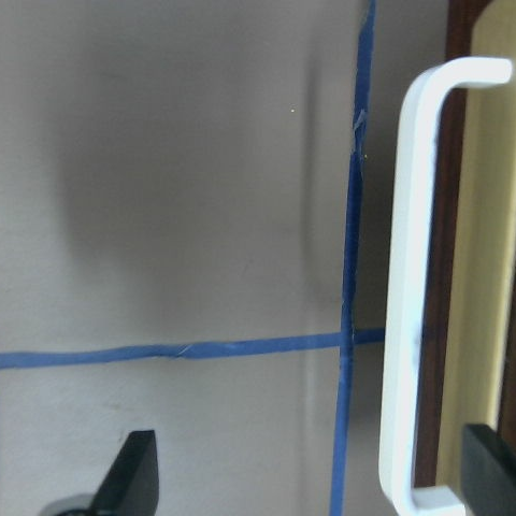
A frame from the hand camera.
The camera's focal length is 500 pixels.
Could you tell me the side and height adjustment to line the gripper up with the white handle at pixel (468,72), in inches?
Slide 2 in to the right and 5 in up.
